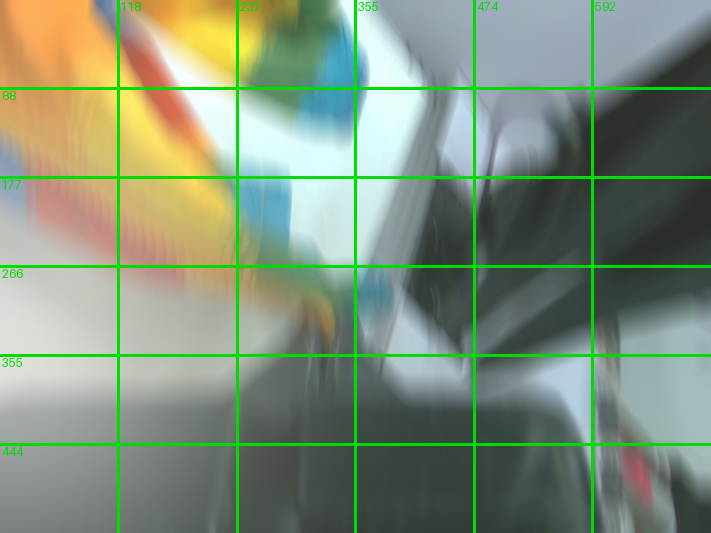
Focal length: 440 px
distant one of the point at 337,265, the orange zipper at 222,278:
the point at 337,265
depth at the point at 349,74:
15.6 inches
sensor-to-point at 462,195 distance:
21.1 inches
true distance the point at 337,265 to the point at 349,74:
7.0 inches
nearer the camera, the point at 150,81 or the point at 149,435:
the point at 149,435
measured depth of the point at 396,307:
15.7 inches
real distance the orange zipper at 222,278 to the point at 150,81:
8.0 inches
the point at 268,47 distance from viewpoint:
13.5 inches
